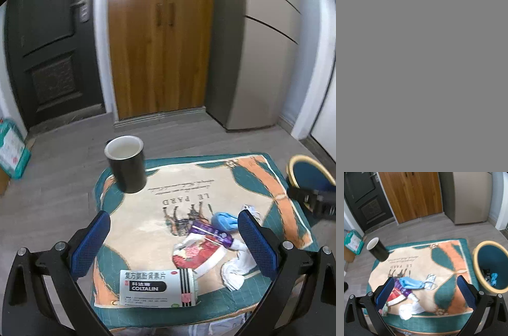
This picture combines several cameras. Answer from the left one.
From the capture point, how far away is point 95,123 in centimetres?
108.4

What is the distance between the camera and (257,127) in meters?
1.046

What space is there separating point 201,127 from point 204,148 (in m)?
0.210

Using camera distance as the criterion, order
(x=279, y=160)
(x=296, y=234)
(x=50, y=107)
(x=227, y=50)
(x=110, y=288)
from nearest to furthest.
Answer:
(x=110, y=288)
(x=296, y=234)
(x=227, y=50)
(x=279, y=160)
(x=50, y=107)

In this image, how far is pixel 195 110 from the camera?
1062 millimetres

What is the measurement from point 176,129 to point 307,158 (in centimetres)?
76.6

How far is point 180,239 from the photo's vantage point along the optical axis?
11.81 inches

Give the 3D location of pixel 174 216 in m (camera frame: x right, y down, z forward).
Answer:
(0.013, 0.106, 0.336)

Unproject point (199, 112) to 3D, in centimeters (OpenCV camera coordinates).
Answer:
(22.3, -40.0, 107.8)

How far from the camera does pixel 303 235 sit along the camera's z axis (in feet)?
0.860

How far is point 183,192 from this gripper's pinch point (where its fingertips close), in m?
0.256

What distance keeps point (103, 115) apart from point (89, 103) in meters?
0.240

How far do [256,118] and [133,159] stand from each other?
0.989 meters

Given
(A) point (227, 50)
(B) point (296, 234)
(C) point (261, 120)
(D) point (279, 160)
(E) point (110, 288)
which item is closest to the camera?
(E) point (110, 288)

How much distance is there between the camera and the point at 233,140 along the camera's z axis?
0.928 m

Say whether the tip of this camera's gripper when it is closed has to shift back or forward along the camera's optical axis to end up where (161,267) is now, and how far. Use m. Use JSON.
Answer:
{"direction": "forward", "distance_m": 0.126}

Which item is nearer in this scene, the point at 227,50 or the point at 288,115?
the point at 227,50

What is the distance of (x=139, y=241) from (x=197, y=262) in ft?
0.399

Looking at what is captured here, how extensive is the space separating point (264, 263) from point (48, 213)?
808 millimetres

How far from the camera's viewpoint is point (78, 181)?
702mm

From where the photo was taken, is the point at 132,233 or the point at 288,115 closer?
the point at 132,233

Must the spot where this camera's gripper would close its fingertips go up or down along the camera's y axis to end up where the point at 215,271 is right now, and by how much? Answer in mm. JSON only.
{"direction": "down", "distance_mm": 160}

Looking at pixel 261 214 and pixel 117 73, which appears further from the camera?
pixel 117 73

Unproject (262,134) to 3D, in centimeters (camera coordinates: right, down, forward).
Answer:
(68.5, -24.3, 98.7)

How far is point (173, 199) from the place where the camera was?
36.8 centimetres

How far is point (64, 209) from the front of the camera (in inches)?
23.10

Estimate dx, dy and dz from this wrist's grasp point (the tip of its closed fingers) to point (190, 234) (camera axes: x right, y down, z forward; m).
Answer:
(0.035, 0.081, 0.133)
